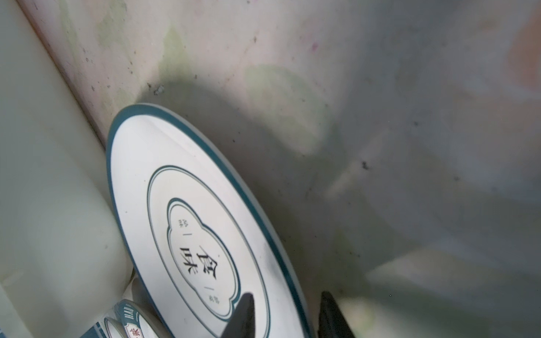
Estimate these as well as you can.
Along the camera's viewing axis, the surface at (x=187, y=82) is 121 mm out.
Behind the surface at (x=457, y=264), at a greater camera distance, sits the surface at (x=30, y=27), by 165 mm.
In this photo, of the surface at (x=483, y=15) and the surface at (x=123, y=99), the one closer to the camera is the surface at (x=483, y=15).
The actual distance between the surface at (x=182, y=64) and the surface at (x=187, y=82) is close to 8 mm.
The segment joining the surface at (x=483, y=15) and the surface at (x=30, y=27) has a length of 333 mm.
